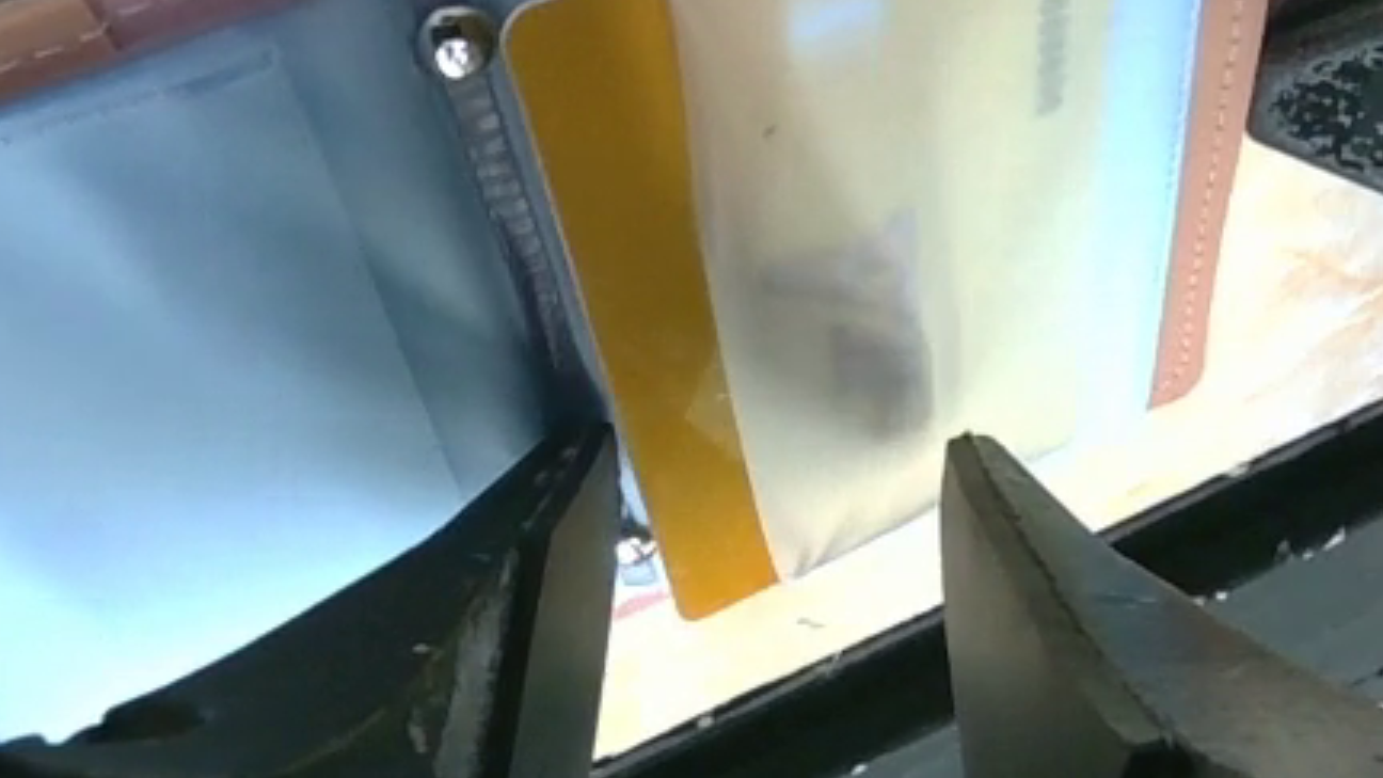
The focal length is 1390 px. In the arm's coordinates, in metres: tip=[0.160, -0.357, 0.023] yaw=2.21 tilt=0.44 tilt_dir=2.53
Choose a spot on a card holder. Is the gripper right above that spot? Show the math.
Card holder: at (180, 107)
Where the gripper would land: (743, 433)
Gap right in the picture ≈ -0.045 m
Gap up in the picture ≈ 0.056 m
Picture right, in the arm's axes = (cos(yaw), sin(yaw)) = (cos(2.21), sin(2.21)) = (-0.597, 0.803)
Picture up, in the arm's axes = (-sin(yaw), cos(yaw)) = (-0.803, -0.597)
Move = gap right × picture right + gap up × picture up = -0.045 × (-0.597, 0.803) + 0.056 × (-0.803, -0.597) = (-0.018, -0.070) m
Goal = tip + move = (0.160, -0.357) + (-0.018, -0.070) = (0.142, -0.427) m
Length of the move = √((-0.018)² + (-0.070)²) = 0.072 m
Lined up (within 0.02 m)? 0.072 ≥ 0.02, so no
